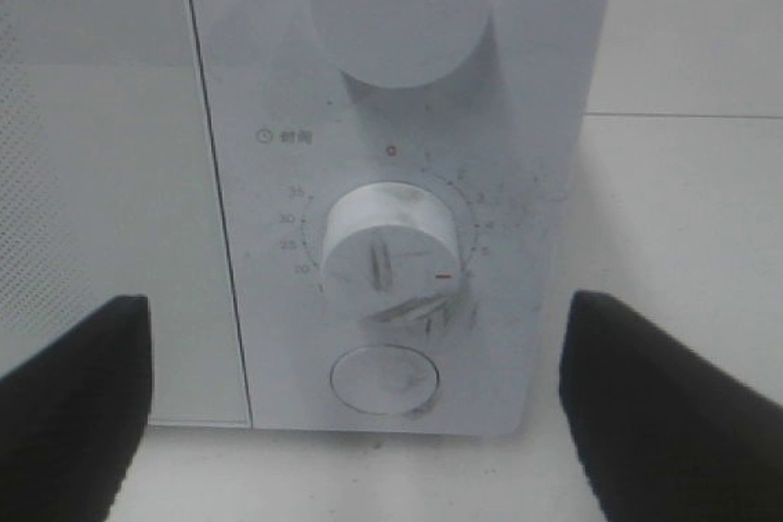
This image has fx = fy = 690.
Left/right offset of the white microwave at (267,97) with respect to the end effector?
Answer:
2.1 cm left
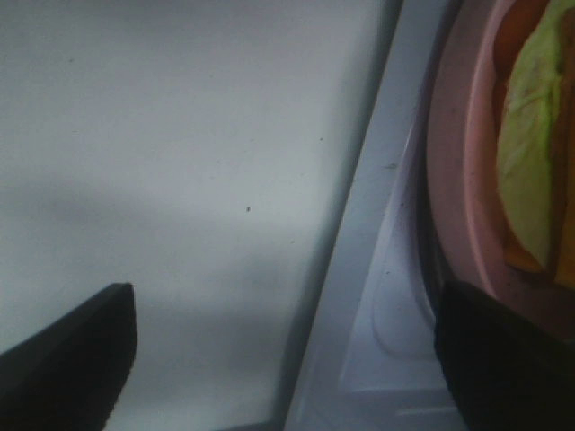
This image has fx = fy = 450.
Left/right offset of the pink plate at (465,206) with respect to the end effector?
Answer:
7.7 cm right
